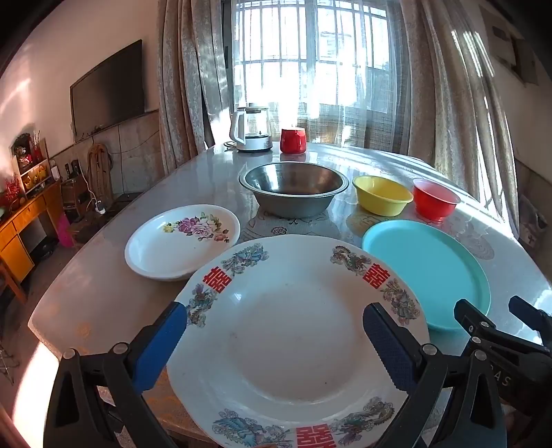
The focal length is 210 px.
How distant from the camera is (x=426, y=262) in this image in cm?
22.9

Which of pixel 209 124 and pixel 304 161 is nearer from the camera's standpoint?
pixel 304 161

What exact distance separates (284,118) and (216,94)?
40.6 centimetres

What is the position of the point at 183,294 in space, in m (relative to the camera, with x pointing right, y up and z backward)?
(-0.073, -0.043, -0.155)

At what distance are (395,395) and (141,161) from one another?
1.76 meters

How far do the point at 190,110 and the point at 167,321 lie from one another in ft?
3.80

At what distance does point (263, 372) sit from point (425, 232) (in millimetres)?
311

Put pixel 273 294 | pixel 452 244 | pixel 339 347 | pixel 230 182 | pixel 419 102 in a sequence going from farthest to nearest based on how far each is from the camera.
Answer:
pixel 419 102, pixel 230 182, pixel 452 244, pixel 273 294, pixel 339 347

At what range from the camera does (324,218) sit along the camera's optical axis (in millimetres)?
323

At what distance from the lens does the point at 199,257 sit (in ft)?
0.80

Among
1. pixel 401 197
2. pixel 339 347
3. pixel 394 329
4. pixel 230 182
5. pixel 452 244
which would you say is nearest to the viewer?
pixel 394 329

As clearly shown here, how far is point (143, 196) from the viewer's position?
42.3 centimetres

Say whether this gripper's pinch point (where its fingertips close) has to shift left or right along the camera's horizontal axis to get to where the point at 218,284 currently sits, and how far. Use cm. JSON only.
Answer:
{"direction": "left", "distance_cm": 4.7}

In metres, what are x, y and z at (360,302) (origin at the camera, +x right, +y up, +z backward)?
(0.077, -0.055, -0.172)

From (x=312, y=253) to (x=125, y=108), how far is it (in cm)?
169.4

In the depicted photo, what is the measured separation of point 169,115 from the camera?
0.99 m

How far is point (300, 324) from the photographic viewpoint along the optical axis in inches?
6.56

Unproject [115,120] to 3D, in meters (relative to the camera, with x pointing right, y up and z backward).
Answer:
(-1.214, 0.919, -1.079)

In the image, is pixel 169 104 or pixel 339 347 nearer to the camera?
pixel 339 347

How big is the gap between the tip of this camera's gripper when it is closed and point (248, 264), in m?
0.07

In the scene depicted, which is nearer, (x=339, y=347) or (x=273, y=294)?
(x=339, y=347)

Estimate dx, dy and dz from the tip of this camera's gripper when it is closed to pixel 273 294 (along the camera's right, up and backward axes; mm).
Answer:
(0, -15, -61)

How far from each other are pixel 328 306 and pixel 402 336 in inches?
4.40

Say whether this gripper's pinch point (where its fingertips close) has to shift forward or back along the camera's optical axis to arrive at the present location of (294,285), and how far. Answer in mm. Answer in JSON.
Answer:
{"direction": "forward", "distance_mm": 68}

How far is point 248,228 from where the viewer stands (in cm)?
30.1

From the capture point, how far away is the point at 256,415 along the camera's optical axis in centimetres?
9.8

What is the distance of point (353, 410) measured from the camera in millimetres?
94
